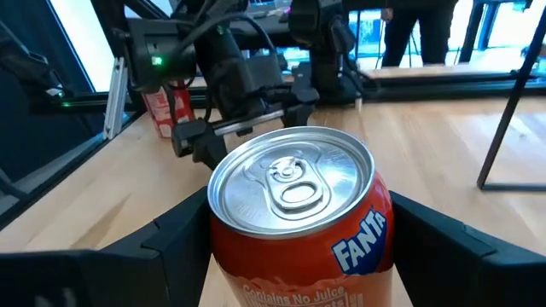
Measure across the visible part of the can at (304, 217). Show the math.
Real size ≈ 5.4 cm
Edge pixels: (212, 217), (392, 217)
Size in the image = 392 − 212 = 180 px
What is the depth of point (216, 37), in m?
0.31
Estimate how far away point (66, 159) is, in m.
2.06
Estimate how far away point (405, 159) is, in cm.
34.3
